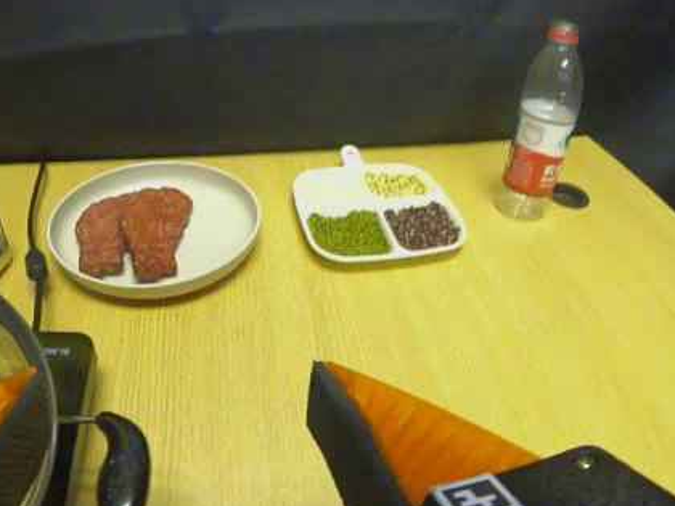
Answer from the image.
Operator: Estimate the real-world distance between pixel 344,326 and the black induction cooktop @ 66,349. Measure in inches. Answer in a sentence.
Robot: The real-world distance between pixel 344,326 and the black induction cooktop @ 66,349 is approximately 8.4 inches.
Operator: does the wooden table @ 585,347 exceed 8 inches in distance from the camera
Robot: yes
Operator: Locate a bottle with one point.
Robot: 540,122
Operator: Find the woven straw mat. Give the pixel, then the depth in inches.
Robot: This image doesn't seem to have a woven straw mat in it.
